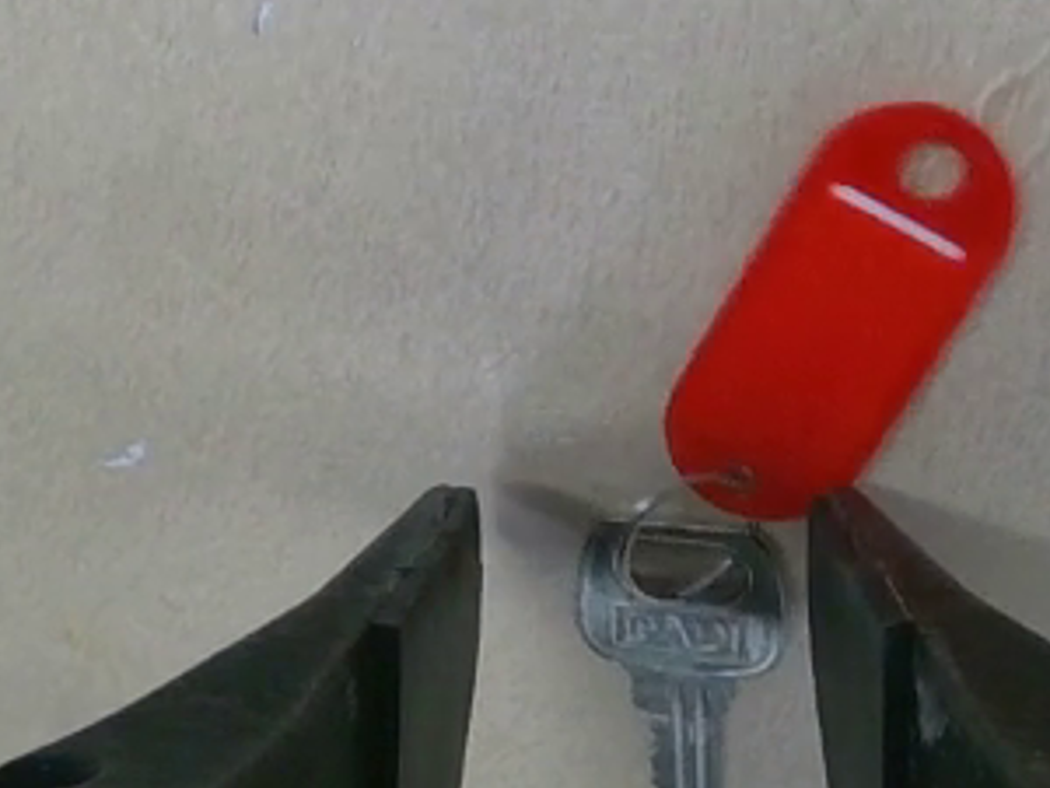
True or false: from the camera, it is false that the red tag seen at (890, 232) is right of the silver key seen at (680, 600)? false
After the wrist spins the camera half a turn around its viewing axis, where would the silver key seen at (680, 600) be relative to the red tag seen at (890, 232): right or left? right
